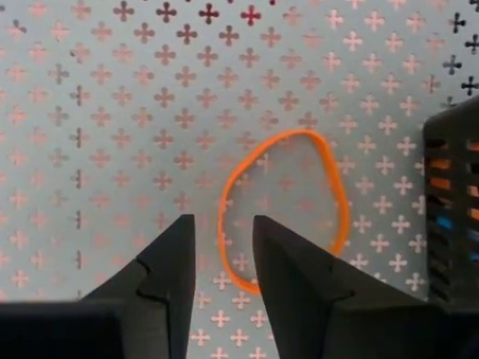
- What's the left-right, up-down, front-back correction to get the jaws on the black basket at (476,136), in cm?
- right: 7.3 centimetres, up: 3.0 centimetres and forward: 0.3 centimetres
